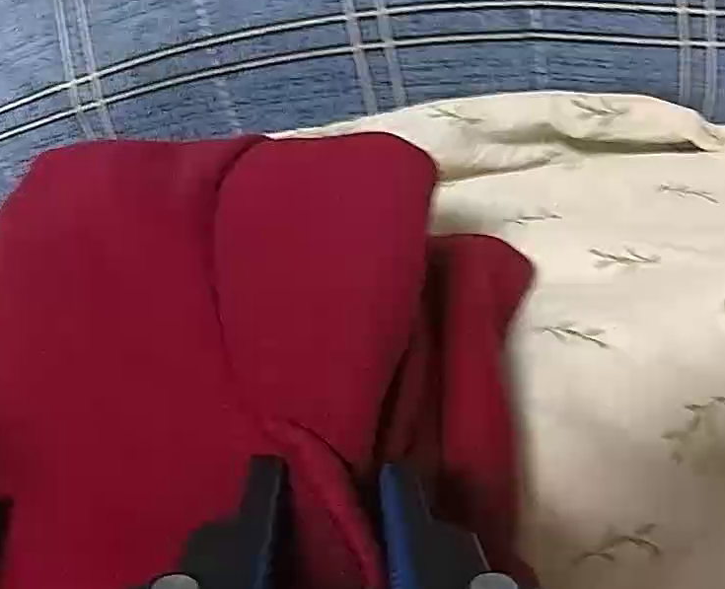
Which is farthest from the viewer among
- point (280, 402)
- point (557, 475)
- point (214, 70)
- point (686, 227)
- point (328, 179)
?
point (214, 70)

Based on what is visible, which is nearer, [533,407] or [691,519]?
[691,519]

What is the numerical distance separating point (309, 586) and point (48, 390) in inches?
4.06

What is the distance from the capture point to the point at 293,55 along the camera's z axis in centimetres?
27.4

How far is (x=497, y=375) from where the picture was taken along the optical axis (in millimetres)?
164

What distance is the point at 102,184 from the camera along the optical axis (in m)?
0.215

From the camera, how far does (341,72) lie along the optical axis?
27.6 cm

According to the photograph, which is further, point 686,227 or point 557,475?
point 686,227

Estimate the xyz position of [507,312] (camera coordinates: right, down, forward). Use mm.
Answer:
(48, 6, 199)

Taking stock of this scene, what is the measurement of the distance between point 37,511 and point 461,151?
22.6cm

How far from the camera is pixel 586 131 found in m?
0.261

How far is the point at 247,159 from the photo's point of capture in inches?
7.77

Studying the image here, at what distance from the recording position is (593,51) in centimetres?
24.9

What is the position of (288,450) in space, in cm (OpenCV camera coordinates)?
(-1.5, 3.3, 12.4)

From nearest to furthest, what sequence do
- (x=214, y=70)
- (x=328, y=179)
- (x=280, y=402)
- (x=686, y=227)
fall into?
(x=280, y=402) < (x=328, y=179) < (x=686, y=227) < (x=214, y=70)

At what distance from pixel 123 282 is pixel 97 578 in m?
0.090

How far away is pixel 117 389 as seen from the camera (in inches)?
6.02

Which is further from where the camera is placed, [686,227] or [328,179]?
[686,227]

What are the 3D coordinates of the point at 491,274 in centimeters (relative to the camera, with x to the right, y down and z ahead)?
(4.2, -0.7, 19.7)

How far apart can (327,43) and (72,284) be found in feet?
0.538

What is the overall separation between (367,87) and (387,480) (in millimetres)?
214

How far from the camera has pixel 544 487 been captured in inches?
6.12

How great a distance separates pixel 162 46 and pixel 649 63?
0.778ft
